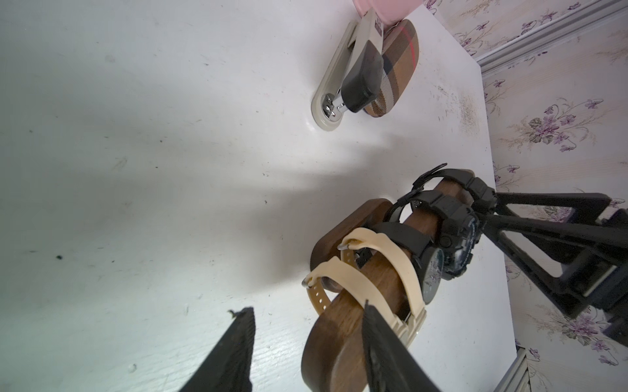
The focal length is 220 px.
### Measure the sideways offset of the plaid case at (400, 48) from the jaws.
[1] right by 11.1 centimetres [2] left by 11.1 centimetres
1

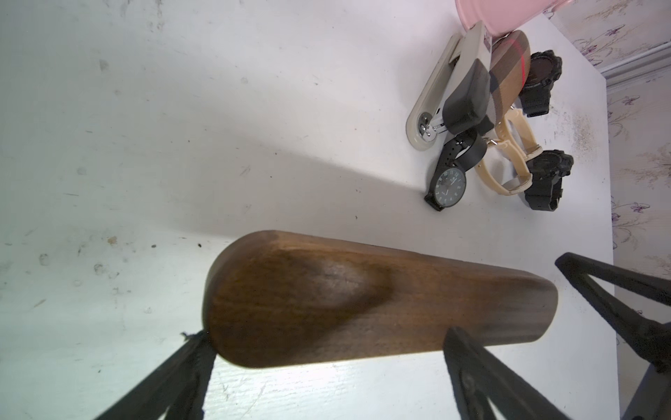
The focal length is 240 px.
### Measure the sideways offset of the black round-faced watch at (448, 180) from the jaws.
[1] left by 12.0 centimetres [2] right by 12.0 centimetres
2

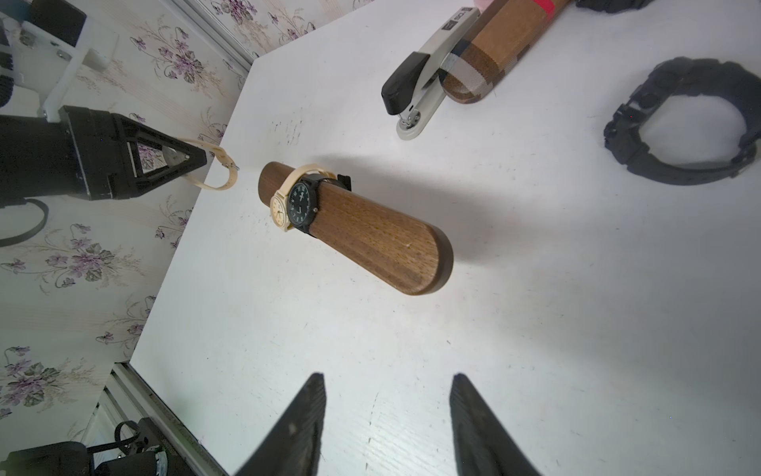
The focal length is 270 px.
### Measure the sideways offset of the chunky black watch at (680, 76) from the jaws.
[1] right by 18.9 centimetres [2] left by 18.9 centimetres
1

